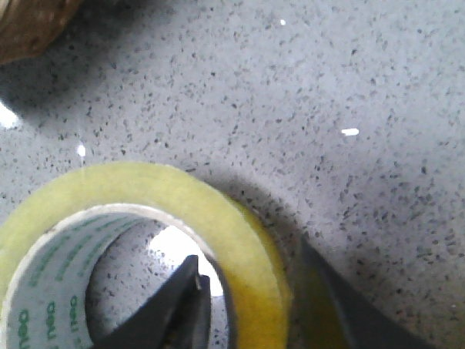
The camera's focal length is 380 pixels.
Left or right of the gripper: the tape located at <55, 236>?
left

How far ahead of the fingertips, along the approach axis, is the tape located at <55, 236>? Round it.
0.02 meters

